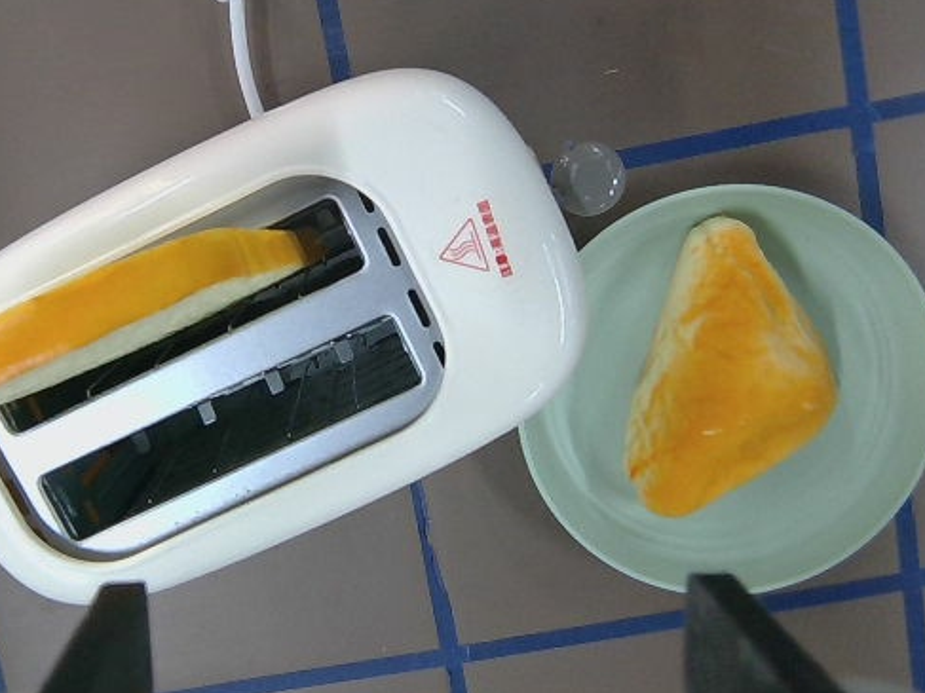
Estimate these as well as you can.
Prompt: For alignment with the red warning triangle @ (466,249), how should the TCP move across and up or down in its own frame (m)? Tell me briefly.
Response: Move 0.025m to the right and 0.053m up.

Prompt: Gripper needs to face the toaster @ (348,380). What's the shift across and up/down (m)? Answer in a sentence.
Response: The sideways and vertical offset from the gripper's axis to the toaster @ (348,380) is 0.011m to the left and 0.008m up.

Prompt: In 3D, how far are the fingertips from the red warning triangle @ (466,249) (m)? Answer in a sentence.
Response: The distance separating the red warning triangle @ (466,249) from the fingertips is 0.133m.

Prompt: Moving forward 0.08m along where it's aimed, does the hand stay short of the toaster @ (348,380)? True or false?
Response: True.

